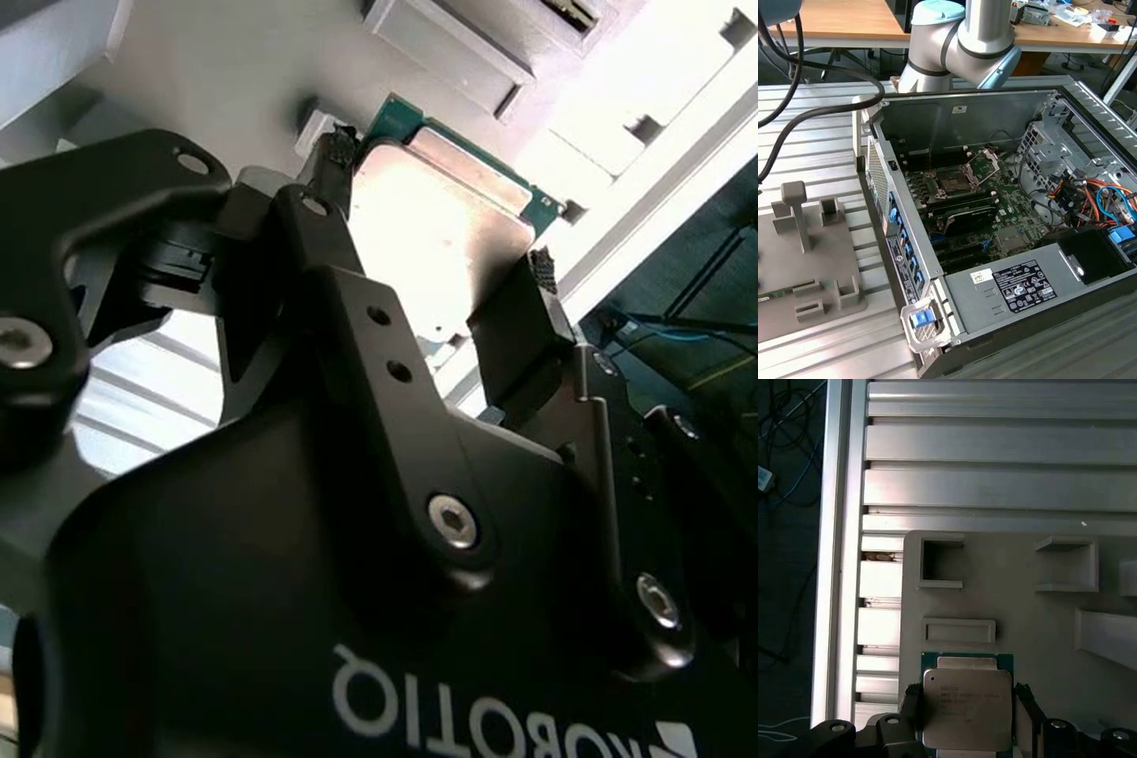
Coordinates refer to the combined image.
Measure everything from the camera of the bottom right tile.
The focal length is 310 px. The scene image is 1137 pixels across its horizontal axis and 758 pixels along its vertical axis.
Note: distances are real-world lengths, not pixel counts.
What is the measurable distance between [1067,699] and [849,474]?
0.860 feet

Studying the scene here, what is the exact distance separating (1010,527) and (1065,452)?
0.08m

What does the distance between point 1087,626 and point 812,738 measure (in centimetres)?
20.8

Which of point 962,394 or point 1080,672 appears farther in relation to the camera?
point 962,394

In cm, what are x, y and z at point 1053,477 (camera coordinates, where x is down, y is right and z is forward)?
(-7.7, 8.9, 27.1)

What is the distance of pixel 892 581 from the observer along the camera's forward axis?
0.867 feet

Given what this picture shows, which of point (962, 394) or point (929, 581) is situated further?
point (962, 394)

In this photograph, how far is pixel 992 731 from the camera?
5.55 inches

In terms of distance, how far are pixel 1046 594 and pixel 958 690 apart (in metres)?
0.14

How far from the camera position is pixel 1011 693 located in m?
0.14

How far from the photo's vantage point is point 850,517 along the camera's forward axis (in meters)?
0.27

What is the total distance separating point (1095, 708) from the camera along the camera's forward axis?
25.2 centimetres

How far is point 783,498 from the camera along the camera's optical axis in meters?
1.12

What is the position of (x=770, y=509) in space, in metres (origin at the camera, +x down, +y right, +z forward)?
(-0.219, -0.657, 1.120)

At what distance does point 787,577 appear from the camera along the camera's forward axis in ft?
3.63

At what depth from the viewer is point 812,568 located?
1.11 metres

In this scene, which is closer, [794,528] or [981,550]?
[981,550]
